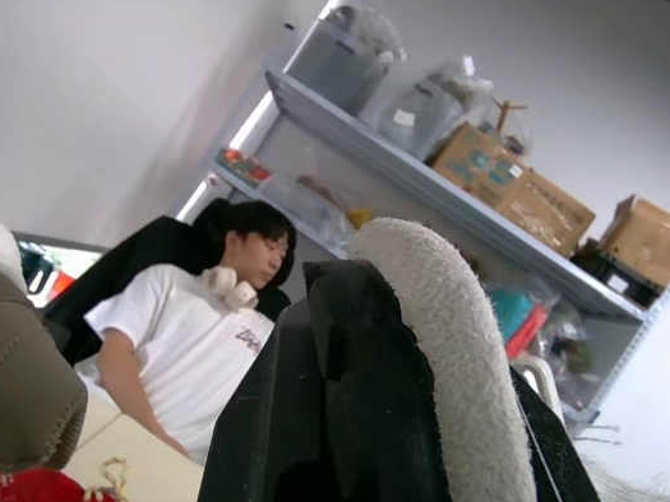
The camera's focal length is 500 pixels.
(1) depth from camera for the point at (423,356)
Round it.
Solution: It's roughly 6 centimeters from the lens.
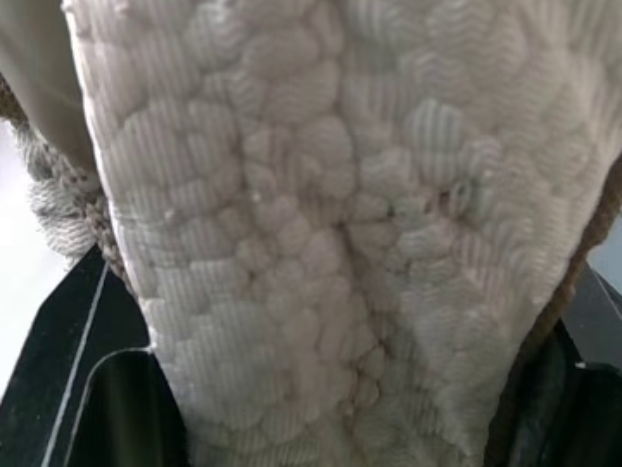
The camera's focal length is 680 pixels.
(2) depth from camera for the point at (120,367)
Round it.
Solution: It's roughly 7 centimeters from the lens.
